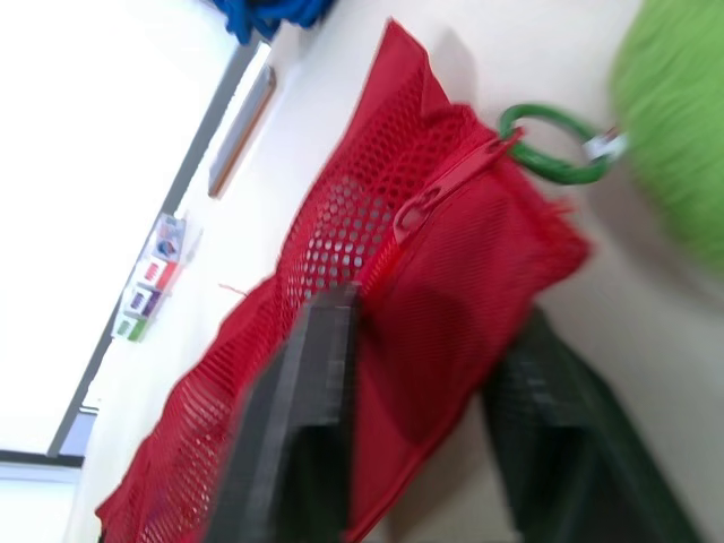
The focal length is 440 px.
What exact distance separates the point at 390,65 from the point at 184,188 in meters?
0.727

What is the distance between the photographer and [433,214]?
9.3 cm

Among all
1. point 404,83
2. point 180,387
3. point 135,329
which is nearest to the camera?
point 404,83

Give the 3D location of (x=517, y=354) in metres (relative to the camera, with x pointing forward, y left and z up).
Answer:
(0.065, -0.023, -0.012)

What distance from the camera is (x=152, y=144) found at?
0.756 meters

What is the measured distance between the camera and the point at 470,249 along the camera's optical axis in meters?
0.082

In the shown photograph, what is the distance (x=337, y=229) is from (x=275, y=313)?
0.137 feet

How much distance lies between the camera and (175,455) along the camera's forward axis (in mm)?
187

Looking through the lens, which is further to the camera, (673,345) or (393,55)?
(393,55)

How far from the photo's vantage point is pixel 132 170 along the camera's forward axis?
0.778 meters

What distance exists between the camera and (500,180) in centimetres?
8.3

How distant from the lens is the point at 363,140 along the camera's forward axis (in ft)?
0.488

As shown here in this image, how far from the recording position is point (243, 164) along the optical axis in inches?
18.15

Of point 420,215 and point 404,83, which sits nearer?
point 420,215

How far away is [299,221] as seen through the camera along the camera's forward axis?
0.526 feet

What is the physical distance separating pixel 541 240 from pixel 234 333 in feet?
0.488

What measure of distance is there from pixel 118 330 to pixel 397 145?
0.633 m

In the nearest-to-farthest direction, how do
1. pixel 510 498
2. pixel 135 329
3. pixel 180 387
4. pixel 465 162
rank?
pixel 510 498 → pixel 465 162 → pixel 180 387 → pixel 135 329

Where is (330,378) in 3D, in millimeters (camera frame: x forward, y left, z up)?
(63, 5, -15)

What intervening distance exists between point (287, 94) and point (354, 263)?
0.326m

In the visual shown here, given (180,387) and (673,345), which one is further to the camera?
(180,387)

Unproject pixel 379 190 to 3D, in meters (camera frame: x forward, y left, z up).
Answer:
(0.139, -0.005, 0.025)
